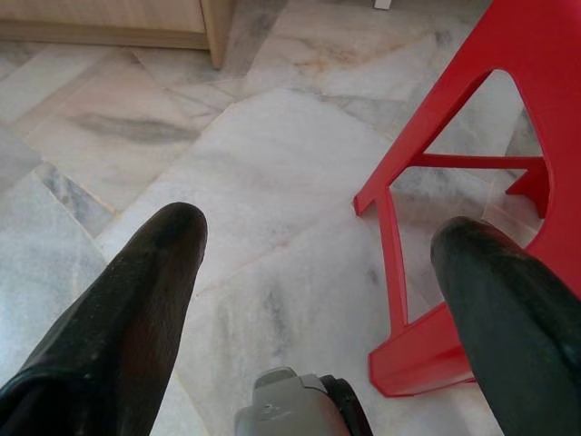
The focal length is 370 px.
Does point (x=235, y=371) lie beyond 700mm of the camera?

no

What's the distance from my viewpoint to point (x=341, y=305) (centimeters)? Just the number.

58.4

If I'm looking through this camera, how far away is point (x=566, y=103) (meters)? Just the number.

0.223

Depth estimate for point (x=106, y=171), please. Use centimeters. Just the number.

67.2

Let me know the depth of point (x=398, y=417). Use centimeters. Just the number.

51.6

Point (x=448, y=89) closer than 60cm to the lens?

yes

